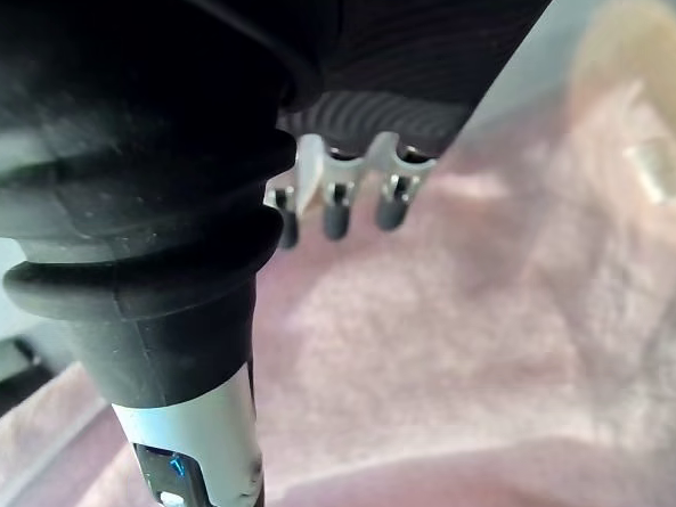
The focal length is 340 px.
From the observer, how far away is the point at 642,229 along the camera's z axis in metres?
0.254

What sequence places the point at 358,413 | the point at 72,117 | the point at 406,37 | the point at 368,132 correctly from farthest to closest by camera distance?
the point at 358,413 > the point at 368,132 > the point at 406,37 > the point at 72,117

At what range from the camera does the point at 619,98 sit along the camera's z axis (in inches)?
10.07

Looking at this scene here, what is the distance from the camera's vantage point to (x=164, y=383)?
6.9cm

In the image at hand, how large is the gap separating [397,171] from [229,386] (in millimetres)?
109

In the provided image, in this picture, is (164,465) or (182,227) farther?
(164,465)

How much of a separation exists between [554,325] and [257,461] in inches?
8.62

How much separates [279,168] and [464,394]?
0.705 ft

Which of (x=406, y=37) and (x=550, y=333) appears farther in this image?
(x=550, y=333)

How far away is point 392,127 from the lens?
9.9 centimetres

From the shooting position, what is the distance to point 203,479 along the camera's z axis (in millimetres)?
84

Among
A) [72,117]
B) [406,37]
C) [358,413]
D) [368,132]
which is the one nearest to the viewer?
[72,117]

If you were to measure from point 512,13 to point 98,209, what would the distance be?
0.252 ft

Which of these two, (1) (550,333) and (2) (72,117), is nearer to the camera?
(2) (72,117)

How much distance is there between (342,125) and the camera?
0.317 feet

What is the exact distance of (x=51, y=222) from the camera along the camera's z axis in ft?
0.154

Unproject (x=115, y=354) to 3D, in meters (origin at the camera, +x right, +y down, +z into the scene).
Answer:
(-0.043, 0.020, 0.064)

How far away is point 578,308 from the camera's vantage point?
9.44 inches

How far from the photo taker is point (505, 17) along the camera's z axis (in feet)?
0.218

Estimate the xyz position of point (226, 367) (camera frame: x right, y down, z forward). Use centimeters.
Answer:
(-2.5, 2.6, 7.5)

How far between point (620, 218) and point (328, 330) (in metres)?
0.220

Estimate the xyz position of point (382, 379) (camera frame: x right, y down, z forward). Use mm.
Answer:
(30, 87, 232)

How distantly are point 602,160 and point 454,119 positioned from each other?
225mm
